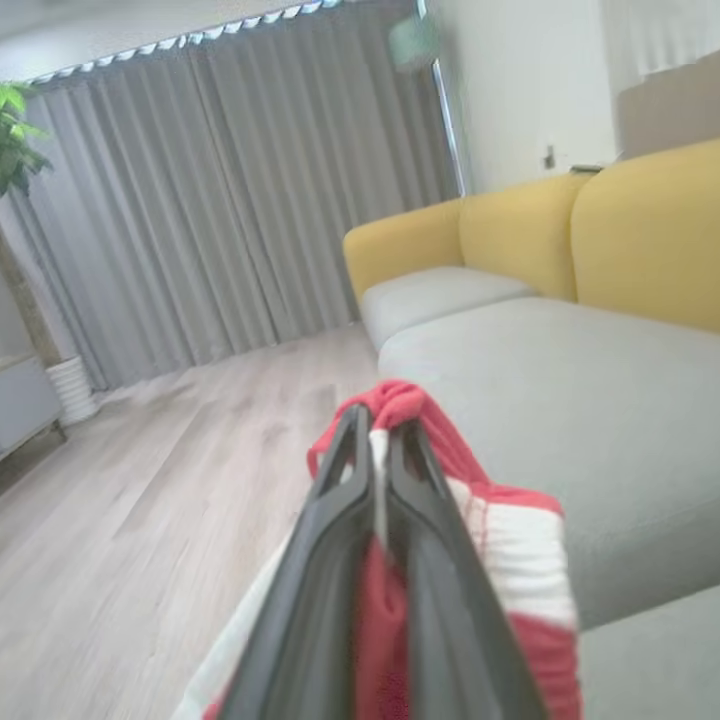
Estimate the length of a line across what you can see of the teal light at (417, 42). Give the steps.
Physical span ≈ 27.2 cm
Edge pixels: (390, 52), (437, 35)
Span in the image = √((437 - 390)² + (52 - 35)²) = 50 px
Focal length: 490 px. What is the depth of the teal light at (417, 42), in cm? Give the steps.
Depth = focal length × physical span / span in the image = 490 × 27.2 / 50 = 266.6 cm
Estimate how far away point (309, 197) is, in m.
3.354
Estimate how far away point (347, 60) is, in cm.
314.2
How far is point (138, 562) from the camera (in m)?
1.318
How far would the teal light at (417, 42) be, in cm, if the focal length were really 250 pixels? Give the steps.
Depth = focal length × physical span / span in the image = 250 × 27.2 / 50 = 136.0 cm
